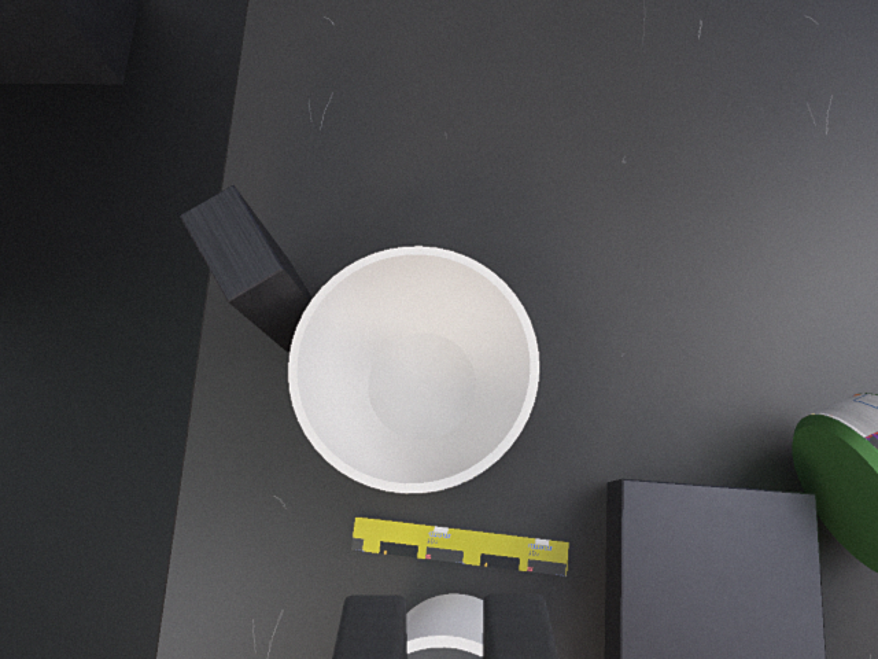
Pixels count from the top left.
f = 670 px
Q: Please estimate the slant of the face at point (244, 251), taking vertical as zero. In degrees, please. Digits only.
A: 90
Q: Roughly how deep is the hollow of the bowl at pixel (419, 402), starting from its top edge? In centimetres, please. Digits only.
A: 5.7
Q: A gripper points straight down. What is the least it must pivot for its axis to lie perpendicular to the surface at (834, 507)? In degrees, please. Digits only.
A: 90
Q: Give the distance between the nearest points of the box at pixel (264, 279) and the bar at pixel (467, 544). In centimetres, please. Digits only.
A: 10.5
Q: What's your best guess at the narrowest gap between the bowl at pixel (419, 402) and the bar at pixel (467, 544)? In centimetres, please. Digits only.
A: 3.0
